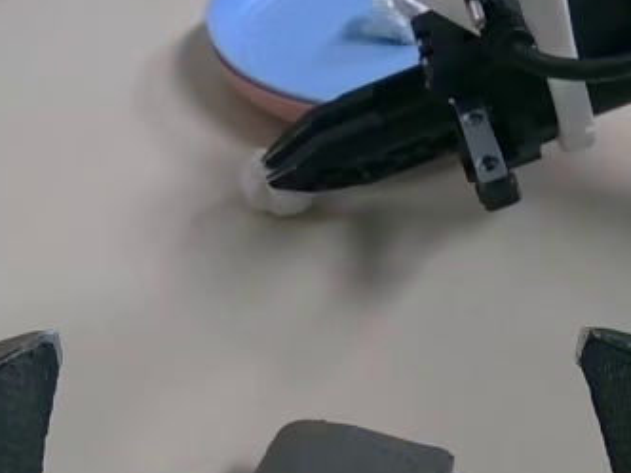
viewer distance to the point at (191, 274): 284 mm.
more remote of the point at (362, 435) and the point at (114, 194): The point at (114, 194).
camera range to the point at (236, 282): 281 mm.
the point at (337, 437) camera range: 195 mm.
